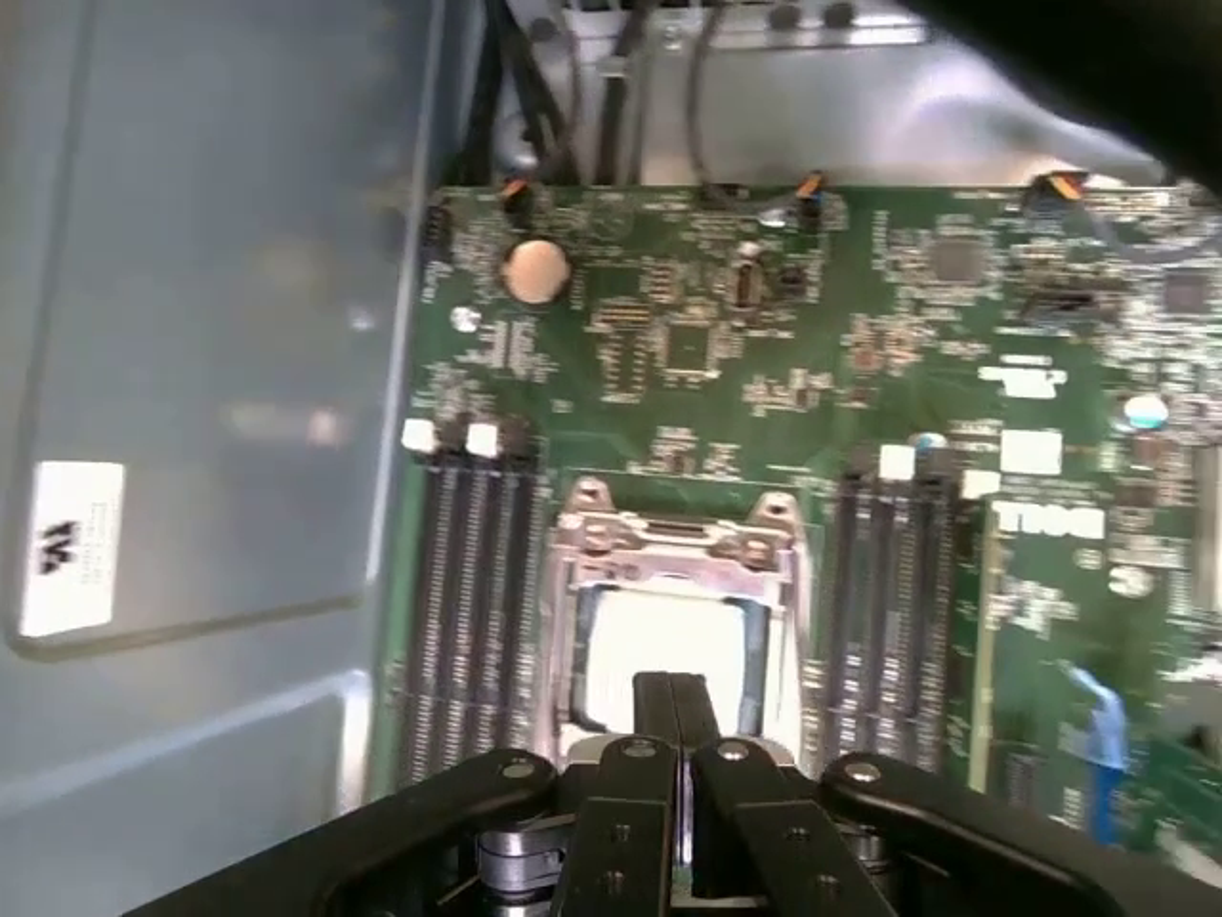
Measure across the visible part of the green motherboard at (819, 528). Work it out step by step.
True size: about 16.3 cm
Edge pixels: (801, 757), (846, 188)
Size in the image = sqrt((846 - 801)^2 + (757 - 188)^2) = 571 px
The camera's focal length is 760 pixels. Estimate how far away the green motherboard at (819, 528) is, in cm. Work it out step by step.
Distance from the camera = focal length * true size / size in the image = 760 * 16.3 / 571 = 21.7 cm
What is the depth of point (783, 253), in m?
0.22
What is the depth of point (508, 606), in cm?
22.8
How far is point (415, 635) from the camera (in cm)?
23.4
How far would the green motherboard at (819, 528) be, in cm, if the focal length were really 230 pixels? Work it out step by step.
Distance from the camera = focal length * true size / size in the image = 230 * 16.3 / 571 = 6.6 cm
